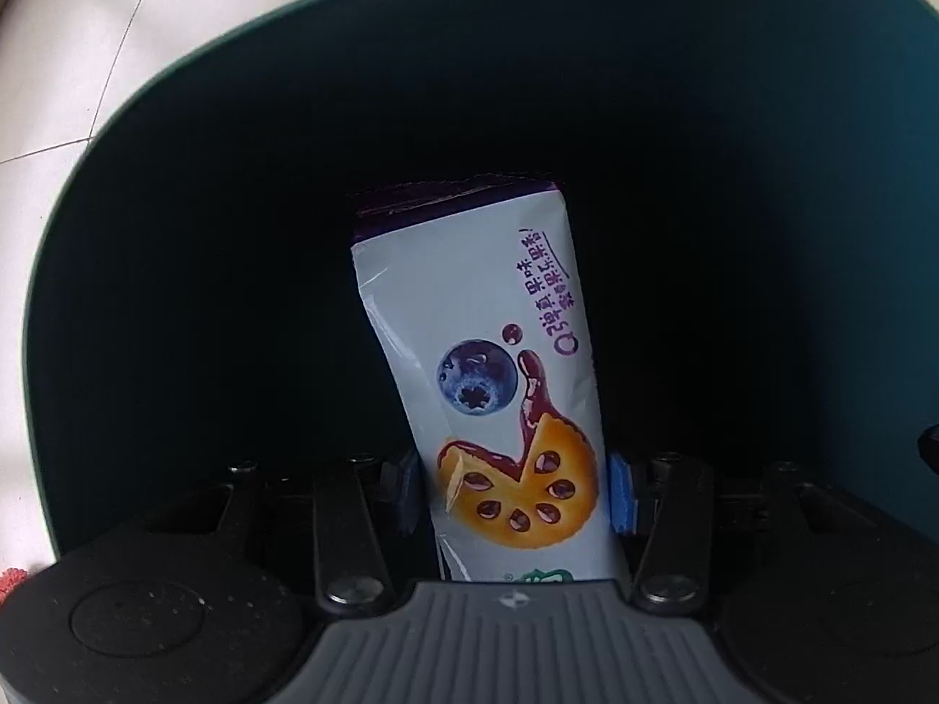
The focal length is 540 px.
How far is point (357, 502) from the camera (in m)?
0.084
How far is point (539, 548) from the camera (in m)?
0.121
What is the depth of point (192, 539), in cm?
6.3
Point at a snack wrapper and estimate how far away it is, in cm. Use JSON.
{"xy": [489, 370], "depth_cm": 11.6}
